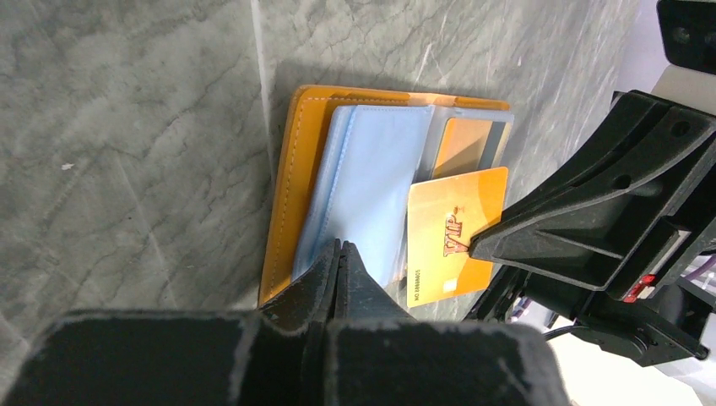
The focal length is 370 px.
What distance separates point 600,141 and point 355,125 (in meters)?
0.152

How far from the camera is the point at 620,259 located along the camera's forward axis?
0.196 metres

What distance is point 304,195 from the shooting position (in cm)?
13.0

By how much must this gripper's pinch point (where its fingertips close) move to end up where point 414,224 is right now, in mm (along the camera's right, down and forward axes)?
(35, -8, 34)

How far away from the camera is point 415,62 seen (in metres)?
0.155

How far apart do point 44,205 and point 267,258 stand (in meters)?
0.066

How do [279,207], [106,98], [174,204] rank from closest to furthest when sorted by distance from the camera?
[106,98] → [174,204] → [279,207]

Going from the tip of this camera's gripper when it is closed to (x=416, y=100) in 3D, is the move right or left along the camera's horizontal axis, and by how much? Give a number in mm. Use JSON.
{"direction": "right", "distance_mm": 32}

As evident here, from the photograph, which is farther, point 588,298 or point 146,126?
point 588,298

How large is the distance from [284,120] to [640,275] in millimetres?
199

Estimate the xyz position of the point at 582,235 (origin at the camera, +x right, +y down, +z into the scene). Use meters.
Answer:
(0.124, 0.017, 0.199)

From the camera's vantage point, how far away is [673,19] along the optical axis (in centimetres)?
18.8

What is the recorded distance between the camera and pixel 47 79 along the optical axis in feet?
0.243

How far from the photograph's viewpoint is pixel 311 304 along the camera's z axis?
83 mm

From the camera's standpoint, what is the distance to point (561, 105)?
316 millimetres

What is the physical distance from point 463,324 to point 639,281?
0.215 metres

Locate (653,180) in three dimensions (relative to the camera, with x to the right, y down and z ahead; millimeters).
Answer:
(147, -12, 179)

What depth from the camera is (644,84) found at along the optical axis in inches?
18.74

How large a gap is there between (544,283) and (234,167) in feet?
1.221

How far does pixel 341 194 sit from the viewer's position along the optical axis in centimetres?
13.9

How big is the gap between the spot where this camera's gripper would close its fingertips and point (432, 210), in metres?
0.058

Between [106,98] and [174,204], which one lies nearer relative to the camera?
[106,98]

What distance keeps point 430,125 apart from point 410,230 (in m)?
0.053

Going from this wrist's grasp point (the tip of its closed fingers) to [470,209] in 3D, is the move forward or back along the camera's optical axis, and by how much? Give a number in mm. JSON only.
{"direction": "forward", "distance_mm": 43}

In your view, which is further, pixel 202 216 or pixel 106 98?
pixel 202 216

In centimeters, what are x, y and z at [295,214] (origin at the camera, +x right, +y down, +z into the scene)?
(-2.2, 0.3, 13.1)

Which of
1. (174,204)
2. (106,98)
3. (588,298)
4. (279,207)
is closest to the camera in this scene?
(106,98)
